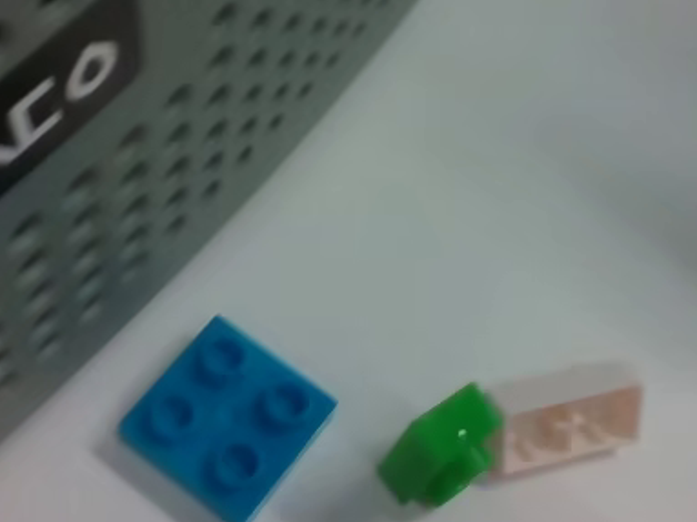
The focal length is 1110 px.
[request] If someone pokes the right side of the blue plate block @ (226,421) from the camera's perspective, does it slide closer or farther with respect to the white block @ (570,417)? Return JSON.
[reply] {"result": "farther"}
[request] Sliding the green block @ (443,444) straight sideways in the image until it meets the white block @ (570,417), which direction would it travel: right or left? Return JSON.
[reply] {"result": "right"}
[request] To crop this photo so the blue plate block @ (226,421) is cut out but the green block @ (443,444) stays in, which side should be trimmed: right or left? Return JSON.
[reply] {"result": "left"}
